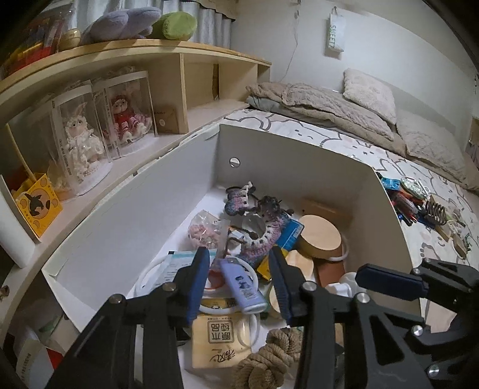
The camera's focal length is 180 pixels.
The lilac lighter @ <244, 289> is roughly 22 millimeters across.
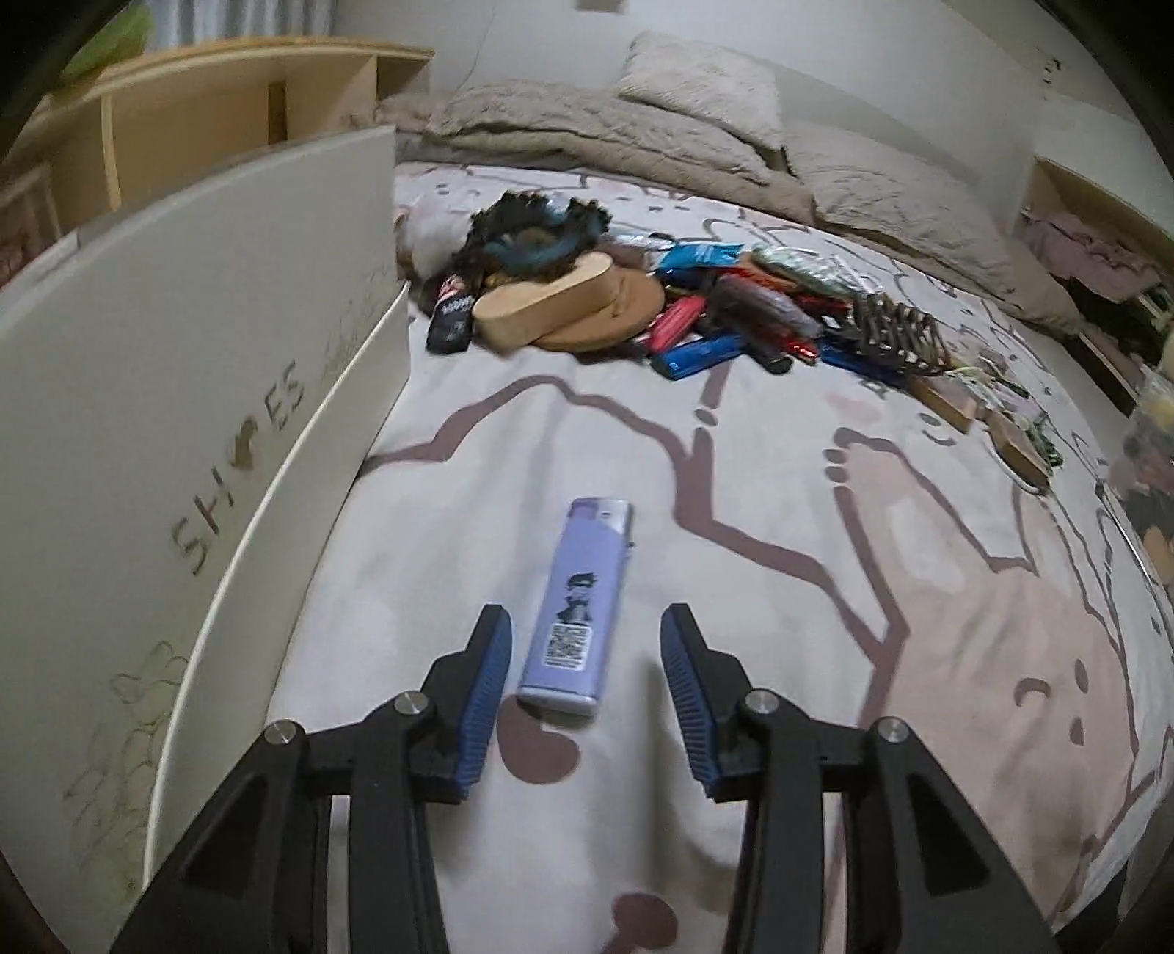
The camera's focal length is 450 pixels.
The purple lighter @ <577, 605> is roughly 22 millimeters across.
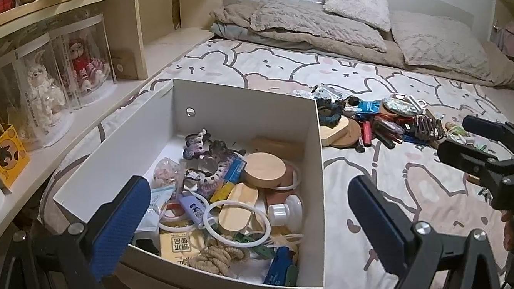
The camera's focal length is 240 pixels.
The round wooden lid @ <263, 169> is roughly 64 millimeters across.
